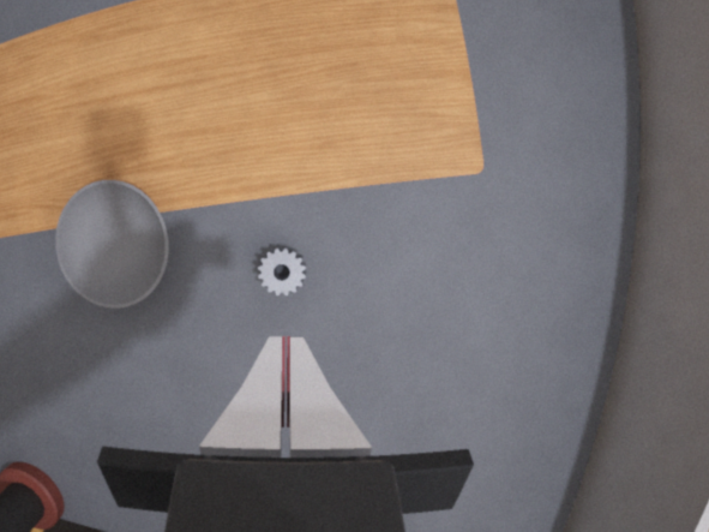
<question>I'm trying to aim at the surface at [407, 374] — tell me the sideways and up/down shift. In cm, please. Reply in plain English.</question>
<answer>Shift 10.8cm to the right and 19.8cm down.</answer>
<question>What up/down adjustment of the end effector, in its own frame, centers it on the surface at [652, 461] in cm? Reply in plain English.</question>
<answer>Estimate: 22.4cm down.</answer>
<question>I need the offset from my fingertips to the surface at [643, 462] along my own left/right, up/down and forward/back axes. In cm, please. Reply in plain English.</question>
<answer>33.4cm to the right, 23.5cm down and 7.6cm forward in the hand's frame.</answer>
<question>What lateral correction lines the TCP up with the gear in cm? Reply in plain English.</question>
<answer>Maybe 0.8cm to the left.</answer>
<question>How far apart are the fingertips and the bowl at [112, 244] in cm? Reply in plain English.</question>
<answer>31.8cm.</answer>
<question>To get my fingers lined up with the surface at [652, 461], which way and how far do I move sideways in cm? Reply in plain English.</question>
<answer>It comes to 33.3cm to the right.</answer>
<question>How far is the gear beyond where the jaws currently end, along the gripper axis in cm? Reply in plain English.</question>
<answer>22.0cm more.</answer>
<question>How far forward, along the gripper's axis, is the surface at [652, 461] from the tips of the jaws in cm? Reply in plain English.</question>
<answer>6.9cm more.</answer>
